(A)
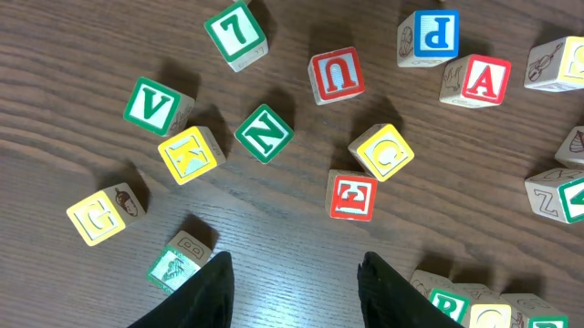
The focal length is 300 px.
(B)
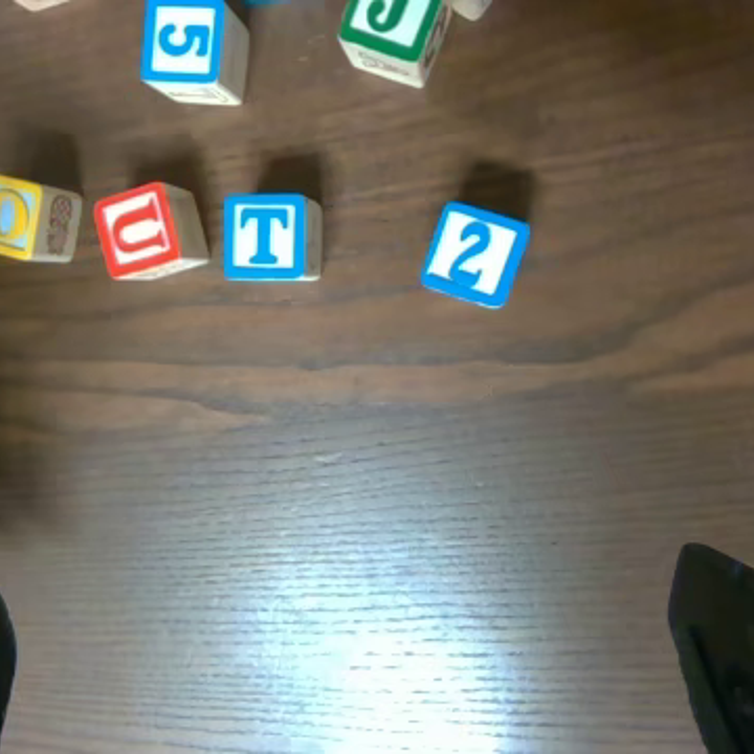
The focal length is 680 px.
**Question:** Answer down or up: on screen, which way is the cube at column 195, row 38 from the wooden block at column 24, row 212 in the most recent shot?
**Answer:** up

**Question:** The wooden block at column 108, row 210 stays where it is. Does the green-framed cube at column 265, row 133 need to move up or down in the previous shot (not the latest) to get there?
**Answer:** down

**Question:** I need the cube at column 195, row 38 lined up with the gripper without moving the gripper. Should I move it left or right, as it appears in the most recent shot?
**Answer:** right

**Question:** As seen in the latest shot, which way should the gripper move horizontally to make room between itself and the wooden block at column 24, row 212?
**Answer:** right

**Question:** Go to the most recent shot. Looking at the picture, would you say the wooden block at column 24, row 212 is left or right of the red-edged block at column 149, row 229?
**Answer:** left

